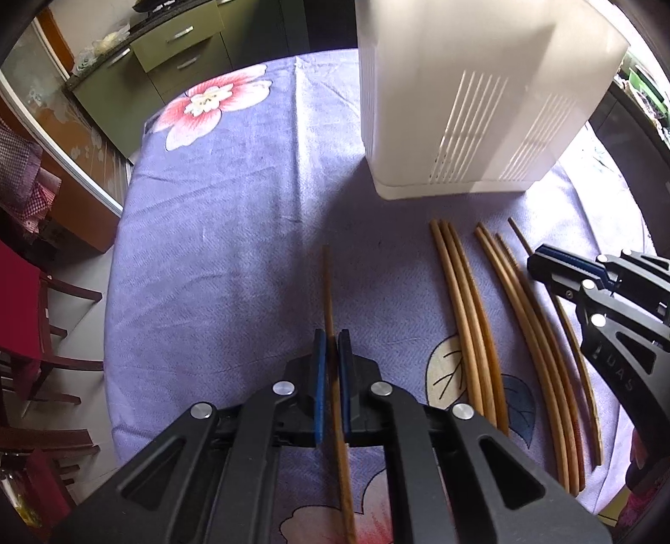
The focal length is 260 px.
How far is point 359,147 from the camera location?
0.595ft

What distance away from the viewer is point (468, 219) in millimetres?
156

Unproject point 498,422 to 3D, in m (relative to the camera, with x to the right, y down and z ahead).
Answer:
(0.095, 0.086, 0.110)

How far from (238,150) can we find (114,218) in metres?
1.260

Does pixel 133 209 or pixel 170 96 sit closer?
pixel 133 209

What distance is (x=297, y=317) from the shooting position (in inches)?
5.61

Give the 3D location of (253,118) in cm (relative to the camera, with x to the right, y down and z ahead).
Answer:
(-7.6, -14.4, 20.7)

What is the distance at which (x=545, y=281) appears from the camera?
122 mm

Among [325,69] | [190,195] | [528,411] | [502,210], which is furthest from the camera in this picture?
[325,69]

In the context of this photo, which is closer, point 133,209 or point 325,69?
point 133,209

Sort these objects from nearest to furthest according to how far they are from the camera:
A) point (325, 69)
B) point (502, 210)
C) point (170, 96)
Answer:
point (502, 210) → point (325, 69) → point (170, 96)

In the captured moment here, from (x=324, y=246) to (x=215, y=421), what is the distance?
0.116 m

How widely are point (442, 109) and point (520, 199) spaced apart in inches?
4.74

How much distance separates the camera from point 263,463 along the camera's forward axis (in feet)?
0.149

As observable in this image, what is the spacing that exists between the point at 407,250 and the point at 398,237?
1.0 cm

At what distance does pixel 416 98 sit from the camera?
0.086 meters

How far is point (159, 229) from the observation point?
0.172 metres

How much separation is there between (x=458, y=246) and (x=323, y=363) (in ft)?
0.361

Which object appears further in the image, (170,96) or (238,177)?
(170,96)

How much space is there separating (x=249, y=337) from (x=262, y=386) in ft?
0.095

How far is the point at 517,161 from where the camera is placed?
12.4 cm

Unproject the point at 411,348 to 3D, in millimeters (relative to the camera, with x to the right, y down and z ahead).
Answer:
(41, 41, 133)

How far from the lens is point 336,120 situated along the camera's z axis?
195 mm
